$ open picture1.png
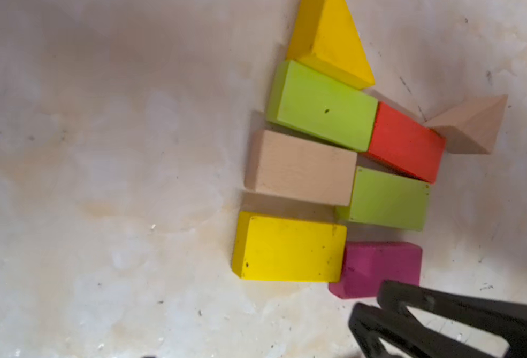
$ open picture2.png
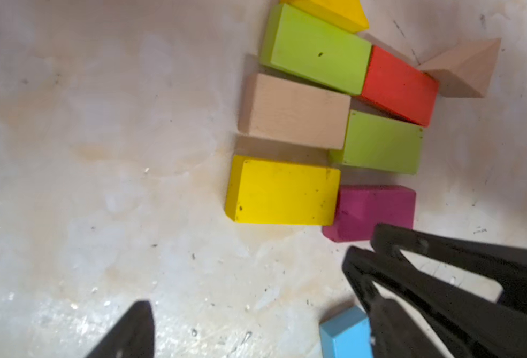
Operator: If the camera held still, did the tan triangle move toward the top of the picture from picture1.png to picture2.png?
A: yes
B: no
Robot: A
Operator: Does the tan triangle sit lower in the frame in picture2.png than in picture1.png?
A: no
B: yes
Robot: A
